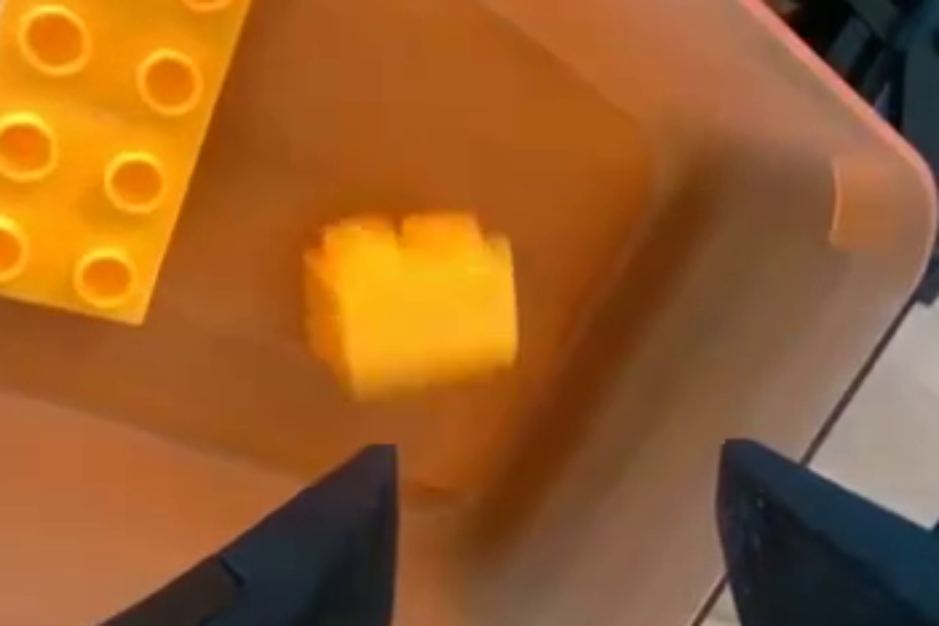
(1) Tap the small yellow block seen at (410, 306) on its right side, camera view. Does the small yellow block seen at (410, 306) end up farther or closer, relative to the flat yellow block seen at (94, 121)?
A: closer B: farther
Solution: A
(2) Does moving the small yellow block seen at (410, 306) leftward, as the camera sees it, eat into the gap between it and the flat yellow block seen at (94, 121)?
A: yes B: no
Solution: A
